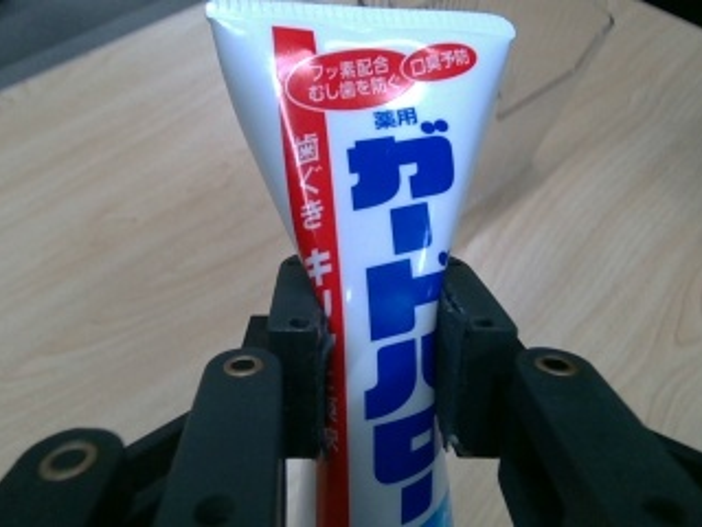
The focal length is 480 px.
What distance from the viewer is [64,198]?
31.1cm

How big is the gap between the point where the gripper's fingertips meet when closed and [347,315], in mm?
27

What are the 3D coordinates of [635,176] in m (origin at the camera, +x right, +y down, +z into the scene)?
(0.196, -0.060, 0.341)

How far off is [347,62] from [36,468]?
0.074 m

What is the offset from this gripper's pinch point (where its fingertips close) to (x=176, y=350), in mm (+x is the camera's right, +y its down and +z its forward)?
(-100, 46, 148)

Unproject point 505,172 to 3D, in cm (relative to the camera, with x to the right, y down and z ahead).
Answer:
(10.1, -6.0, 32.1)

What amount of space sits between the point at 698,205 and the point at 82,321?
1.308 ft

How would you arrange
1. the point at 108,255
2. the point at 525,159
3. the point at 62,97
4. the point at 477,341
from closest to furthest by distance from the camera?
1. the point at 477,341
2. the point at 108,255
3. the point at 525,159
4. the point at 62,97

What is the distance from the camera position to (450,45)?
3.28 inches

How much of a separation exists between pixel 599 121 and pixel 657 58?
10.4 cm

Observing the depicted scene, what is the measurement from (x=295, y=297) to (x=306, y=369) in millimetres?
15

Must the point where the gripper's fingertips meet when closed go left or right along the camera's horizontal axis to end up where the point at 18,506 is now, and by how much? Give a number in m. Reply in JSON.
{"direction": "left", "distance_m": 0.038}

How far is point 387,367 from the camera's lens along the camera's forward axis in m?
0.088

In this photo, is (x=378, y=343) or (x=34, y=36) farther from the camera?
(x=34, y=36)

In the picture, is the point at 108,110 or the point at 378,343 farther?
the point at 108,110

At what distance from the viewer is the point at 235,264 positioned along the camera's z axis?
0.954 ft

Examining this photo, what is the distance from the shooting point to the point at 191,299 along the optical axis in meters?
0.277

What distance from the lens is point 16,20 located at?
4.495 ft

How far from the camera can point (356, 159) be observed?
0.083 m

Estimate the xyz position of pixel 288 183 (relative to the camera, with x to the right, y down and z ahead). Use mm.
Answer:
(-11, -14, 84)

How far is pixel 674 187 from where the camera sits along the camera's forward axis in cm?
33.8

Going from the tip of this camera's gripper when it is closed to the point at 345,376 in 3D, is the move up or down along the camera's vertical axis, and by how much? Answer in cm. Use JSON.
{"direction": "down", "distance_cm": 1.9}

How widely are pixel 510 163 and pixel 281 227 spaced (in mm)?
152

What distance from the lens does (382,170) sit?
84 millimetres

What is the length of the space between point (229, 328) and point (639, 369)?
227 millimetres

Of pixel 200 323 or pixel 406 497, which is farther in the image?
pixel 200 323

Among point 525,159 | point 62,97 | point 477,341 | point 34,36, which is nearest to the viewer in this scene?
point 477,341
